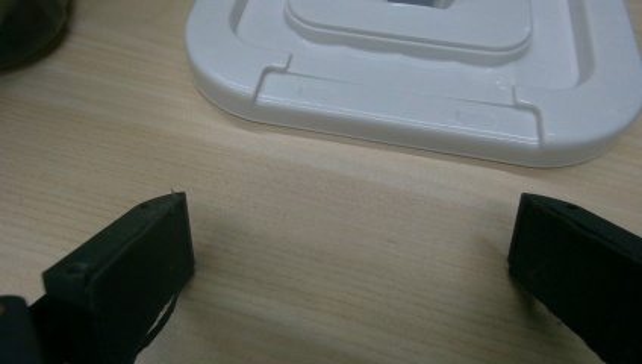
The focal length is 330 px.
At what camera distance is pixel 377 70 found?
5.01 inches

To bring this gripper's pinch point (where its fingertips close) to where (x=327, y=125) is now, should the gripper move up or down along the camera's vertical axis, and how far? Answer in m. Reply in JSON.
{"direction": "up", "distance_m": 0.026}

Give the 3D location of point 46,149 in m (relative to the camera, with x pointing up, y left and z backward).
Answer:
(0.012, 0.099, -0.118)

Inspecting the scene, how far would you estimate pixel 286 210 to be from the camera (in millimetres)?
107

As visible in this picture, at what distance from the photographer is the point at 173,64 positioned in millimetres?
135

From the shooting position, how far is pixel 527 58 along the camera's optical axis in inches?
4.98

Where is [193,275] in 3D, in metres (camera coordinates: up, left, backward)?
(-0.028, 0.037, -0.097)

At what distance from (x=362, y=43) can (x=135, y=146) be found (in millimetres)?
93

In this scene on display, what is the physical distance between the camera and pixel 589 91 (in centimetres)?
11.1

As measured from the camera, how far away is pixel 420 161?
4.49 inches

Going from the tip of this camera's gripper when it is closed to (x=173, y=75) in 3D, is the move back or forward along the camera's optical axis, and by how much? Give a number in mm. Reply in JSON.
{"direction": "forward", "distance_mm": 20}

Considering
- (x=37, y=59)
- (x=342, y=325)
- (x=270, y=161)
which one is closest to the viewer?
(x=342, y=325)

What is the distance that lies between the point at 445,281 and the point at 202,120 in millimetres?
100

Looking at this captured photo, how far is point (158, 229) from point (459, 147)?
95 mm

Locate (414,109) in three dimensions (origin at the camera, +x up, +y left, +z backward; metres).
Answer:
(0.024, -0.032, -0.111)

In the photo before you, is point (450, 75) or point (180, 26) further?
point (180, 26)

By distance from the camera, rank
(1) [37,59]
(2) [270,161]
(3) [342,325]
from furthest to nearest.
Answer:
(1) [37,59], (2) [270,161], (3) [342,325]

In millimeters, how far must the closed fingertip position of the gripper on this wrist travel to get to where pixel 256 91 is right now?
49

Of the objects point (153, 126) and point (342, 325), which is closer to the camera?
point (342, 325)

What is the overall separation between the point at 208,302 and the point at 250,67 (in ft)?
0.261

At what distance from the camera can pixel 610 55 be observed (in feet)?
0.389

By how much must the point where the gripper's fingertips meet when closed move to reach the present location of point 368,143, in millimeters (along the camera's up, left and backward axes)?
(20, -8, -6)

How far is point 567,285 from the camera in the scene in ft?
0.225

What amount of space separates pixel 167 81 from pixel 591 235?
142mm

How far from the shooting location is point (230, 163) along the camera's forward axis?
115 mm

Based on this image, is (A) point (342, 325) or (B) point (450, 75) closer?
(A) point (342, 325)
